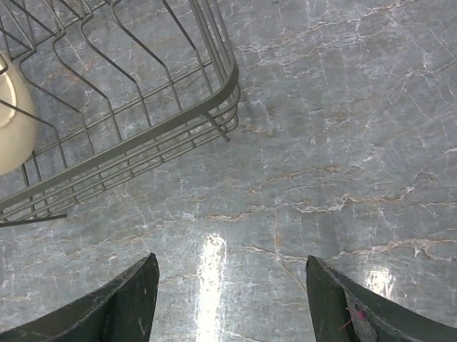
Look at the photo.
In normalised coordinates running from -1 at the right edge to +1 at the left edge, is the rack located at (129, 75)'s horizontal coordinate negative or positive? Answer: Positive
Rotating the image by a full turn, which half holds the rack located at (129, 75), right or left? Answer: Left
